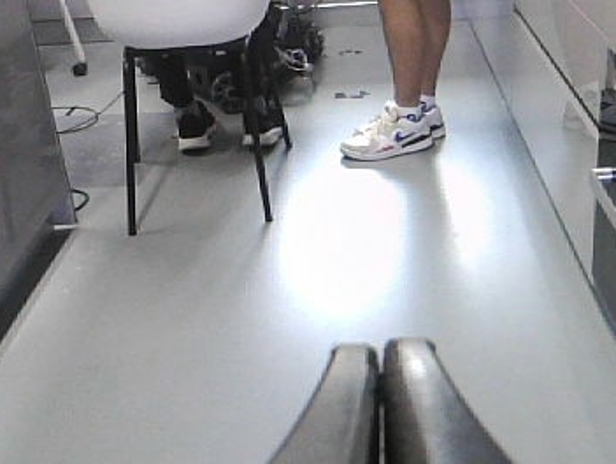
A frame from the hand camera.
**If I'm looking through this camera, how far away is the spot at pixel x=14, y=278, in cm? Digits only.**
200.9

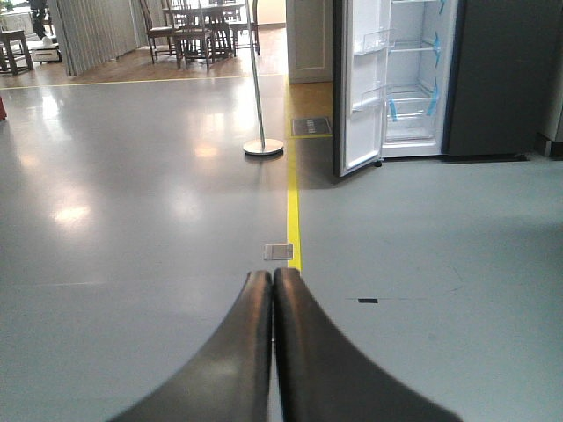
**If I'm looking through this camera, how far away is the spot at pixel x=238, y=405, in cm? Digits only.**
6.0

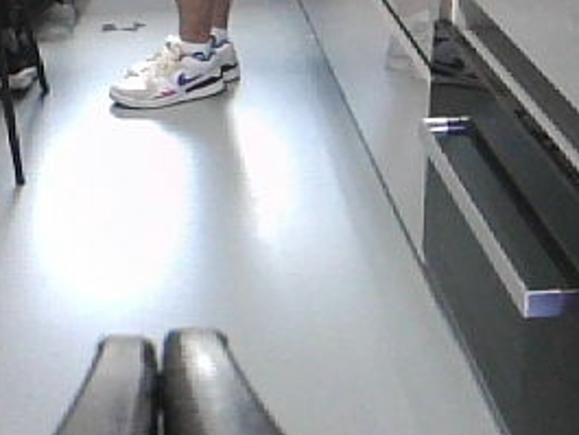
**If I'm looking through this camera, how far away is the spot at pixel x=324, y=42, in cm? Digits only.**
266.8

